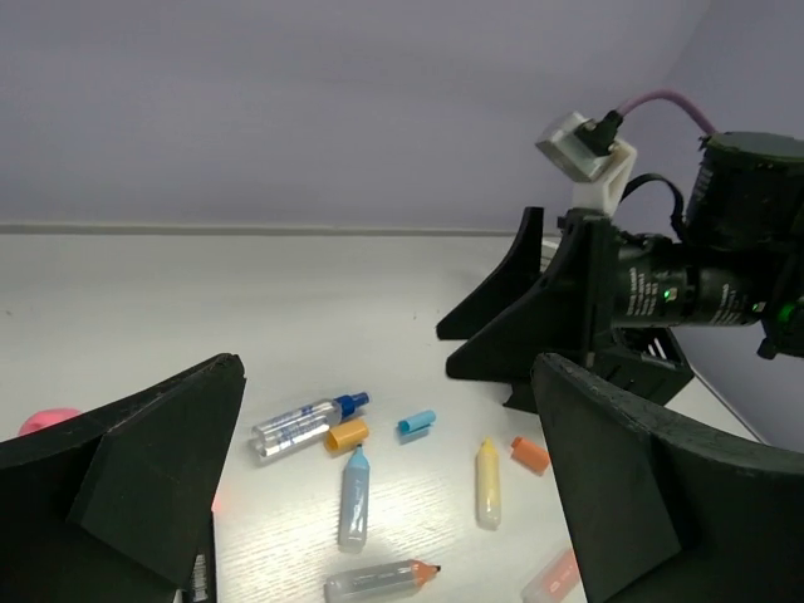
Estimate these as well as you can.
Input: if the hand moves 7 centimeters straight ahead, does it still fall short of the blue cap @ (420,421)
Output: Yes.
Input: In which direction and by how much should the end effector translate sideways to align with the blue cap @ (420,421) in cm?
Output: right 2.3
